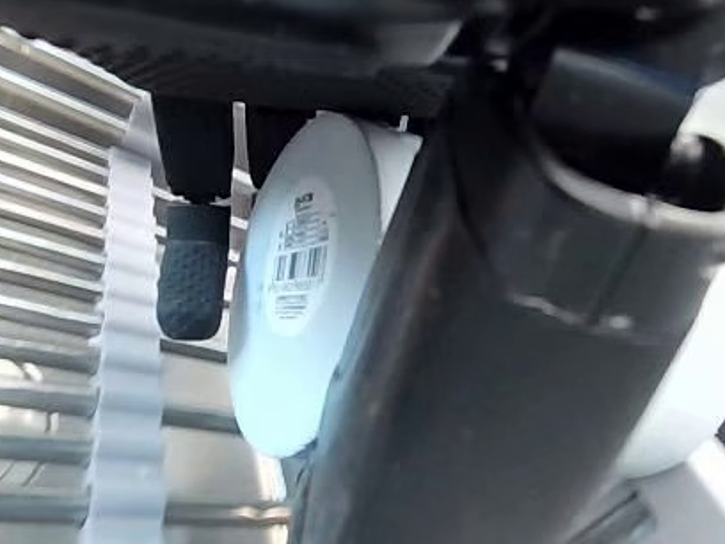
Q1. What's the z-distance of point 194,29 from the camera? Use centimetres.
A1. 5.7cm

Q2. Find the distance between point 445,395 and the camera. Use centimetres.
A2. 7.0cm

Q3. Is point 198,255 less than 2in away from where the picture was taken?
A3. no

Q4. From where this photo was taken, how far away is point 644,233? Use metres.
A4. 0.055m

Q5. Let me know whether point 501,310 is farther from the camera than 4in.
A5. no

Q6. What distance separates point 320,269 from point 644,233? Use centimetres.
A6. 5.4cm

